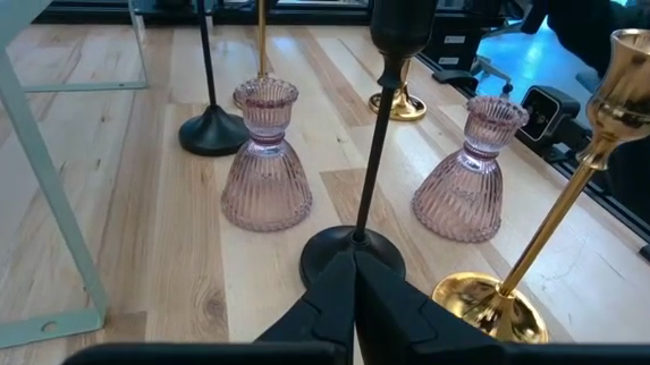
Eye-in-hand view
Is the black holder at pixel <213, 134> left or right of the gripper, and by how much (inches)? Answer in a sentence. The off-center distance of the black holder at pixel <213, 134> from the gripper centerline is 4.3 inches to the left.
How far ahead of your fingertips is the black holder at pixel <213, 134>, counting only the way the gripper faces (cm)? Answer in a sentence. The forward offset of the black holder at pixel <213, 134> from the gripper's fingertips along the tool axis is 24.3 centimeters.
